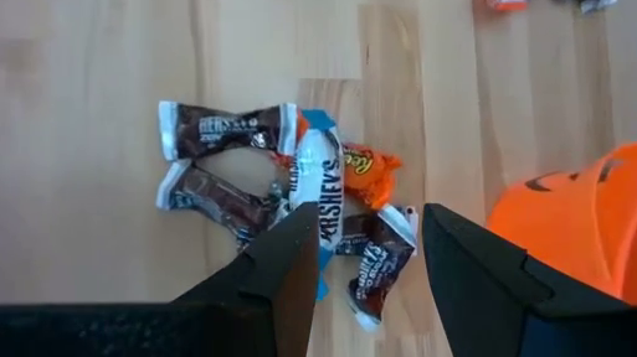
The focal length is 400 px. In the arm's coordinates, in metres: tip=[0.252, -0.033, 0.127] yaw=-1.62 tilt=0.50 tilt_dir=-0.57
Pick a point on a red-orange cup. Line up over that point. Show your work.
Red-orange cup: pixel (631, 221)
Where the gripper would land: (292, 200)
Offset right in the image ≈ 0.126 m
Offset up in the image ≈ -0.006 m
Image right, in the arm's axes = (cos(yaw), sin(yaw)) = (cos(-1.62), sin(-1.62)) = (-0.049, -0.999)
Image up, in the arm's axes = (-sin(yaw), cos(yaw)) = (0.999, -0.049)
Move = offset right · image right + offset up · image up = 0.126 · (-0.049, -0.999) + (-0.006) · (0.999, -0.049) = (-0.012, -0.126) m
Target = tip + move = (0.252, -0.033) + (-0.012, -0.126) = (0.240, -0.159) m
Distance to move = √((-0.012)² + (-0.126)²) = 0.127 m
Lined up to begin with (within 0.02 m)? 0.127 ≥ 0.02, so no
